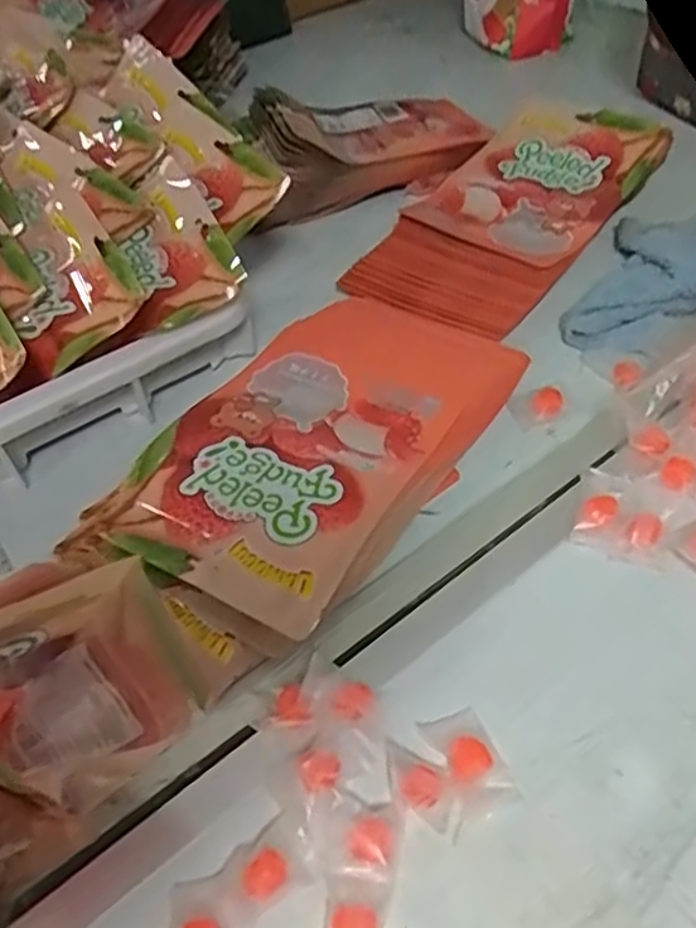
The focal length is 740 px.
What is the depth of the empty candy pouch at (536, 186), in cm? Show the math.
Edges: (403, 214), (671, 132)
Actual size ≈ 26.0 cm
Apparent size = √((671 − 403)² + (214 − 132)²) = 280 px
Distance = focal length × actual size / apparent size = 740 × 26.0 / 280 = 68.7 cm
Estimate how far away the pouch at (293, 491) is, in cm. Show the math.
Edges: (421, 318), (203, 594)
Actual size ≈ 24.0 cm
Apparent size = √((421 − 203)² + (594 − 318)²) = 352 px
Distance = focal length × actual size / apparent size = 740 × 24.0 / 352 = 50.5 cm
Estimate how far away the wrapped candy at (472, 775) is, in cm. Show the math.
Edges: (418, 722), (455, 842)
Actual size ≈ 6.4 cm
Apparent size = √((455 − 418)² + (842 − 722)²) = 126 px
Distance = focal length × actual size / apparent size = 740 × 6.4 / 126 = 37.6 cm
